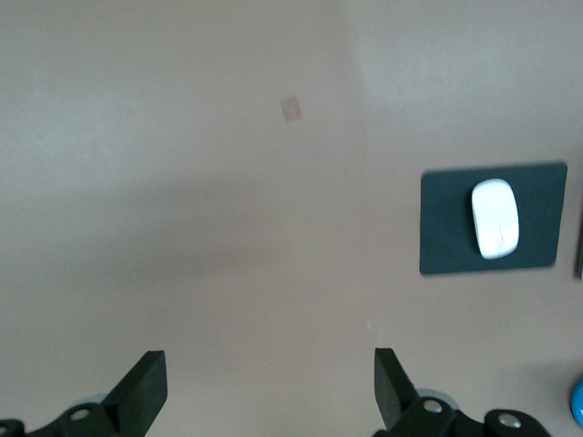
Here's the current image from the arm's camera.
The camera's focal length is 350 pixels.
Question: The mouse less wide than 4.3 centimeters?
(A) Yes
(B) No
Answer: B

Question: length the mouse please
(A) 5.4 centimeters
(B) 11.6 centimeters
(C) 24.6 centimeters
(D) 52.6 centimeters
Answer: B

Question: Tell me the distance from the camera to the mouse.
(A) 210.0 centimeters
(B) 49.2 centimeters
(C) 101.6 centimeters
(D) 23.8 centimeters
Answer: B

